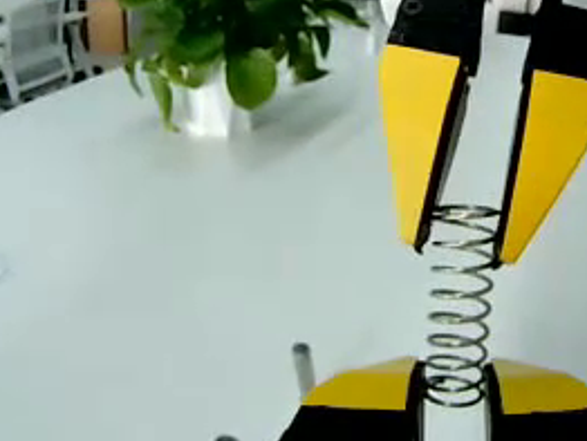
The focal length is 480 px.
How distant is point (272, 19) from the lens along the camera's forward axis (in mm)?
602

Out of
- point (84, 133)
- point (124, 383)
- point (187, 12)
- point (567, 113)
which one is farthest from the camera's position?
point (84, 133)

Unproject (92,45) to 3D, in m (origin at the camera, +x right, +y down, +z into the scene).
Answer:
(-2.134, -1.607, 4.278)

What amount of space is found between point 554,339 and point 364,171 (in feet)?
1.125

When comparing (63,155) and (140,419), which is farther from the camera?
(63,155)

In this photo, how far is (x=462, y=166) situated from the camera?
1.957 ft

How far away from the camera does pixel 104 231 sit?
1.707 feet

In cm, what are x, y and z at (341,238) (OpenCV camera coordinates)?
(4.9, 1.8, 48.3)

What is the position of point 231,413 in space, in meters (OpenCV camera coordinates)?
(-0.050, 0.132, 0.312)

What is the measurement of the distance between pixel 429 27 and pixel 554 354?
0.304m

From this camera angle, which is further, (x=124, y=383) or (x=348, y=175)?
(x=348, y=175)

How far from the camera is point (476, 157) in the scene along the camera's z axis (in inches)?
24.41

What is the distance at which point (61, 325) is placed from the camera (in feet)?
1.279

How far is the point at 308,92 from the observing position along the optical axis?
2.998ft

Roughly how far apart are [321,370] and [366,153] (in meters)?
0.387

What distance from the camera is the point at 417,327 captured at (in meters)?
0.365

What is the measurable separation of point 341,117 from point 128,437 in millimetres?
621

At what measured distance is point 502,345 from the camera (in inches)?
13.12

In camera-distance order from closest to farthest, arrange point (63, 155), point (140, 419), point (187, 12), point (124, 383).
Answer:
1. point (140, 419)
2. point (124, 383)
3. point (187, 12)
4. point (63, 155)

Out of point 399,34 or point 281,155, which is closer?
point 399,34

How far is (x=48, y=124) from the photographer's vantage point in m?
0.860

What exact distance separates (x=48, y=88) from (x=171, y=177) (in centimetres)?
273.2

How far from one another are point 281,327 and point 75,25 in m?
3.258
